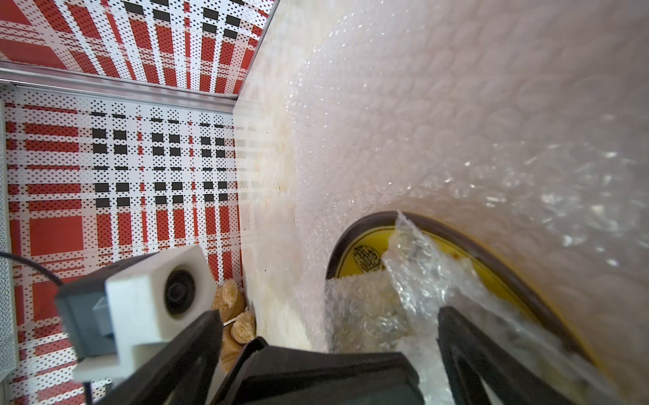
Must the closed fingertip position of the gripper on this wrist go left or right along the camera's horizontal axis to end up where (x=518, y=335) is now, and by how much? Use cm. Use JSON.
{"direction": "right", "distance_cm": 6.7}

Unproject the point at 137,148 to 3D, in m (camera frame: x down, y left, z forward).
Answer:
(-0.114, 0.445, 0.538)

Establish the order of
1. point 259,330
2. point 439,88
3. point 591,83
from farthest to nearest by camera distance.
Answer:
point 259,330
point 439,88
point 591,83

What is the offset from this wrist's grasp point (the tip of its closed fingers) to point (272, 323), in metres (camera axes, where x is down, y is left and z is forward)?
(0.141, 0.087, 0.281)

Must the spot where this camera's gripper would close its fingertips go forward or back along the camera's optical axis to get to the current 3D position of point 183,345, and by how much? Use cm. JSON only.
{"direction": "back", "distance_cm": 2.2}

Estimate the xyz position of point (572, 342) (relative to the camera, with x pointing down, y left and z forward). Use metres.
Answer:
(0.043, -0.079, 0.072)

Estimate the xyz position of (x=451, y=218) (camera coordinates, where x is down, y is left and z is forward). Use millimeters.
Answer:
(8, -61, 109)

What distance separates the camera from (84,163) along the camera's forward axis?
0.489m

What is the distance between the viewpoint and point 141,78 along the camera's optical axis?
1.680 ft

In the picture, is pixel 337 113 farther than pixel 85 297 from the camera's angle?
Yes

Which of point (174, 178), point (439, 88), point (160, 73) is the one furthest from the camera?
point (174, 178)

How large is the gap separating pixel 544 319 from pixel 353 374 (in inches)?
2.98

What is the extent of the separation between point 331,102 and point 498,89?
12.7cm

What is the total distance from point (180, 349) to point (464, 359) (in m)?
0.097

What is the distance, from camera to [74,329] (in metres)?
0.089

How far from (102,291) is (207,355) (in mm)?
47

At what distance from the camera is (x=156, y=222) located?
1.807ft

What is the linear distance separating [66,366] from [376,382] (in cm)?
66.8

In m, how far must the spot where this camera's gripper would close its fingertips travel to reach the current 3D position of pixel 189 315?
0.063

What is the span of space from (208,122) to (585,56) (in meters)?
0.693

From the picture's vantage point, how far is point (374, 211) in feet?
0.507

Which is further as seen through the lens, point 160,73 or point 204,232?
point 204,232

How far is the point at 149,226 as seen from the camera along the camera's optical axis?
54.4cm

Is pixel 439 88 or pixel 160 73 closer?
pixel 439 88

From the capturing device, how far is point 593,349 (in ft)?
0.237

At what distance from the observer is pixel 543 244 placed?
0.081 metres

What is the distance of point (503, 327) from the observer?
0.272 feet
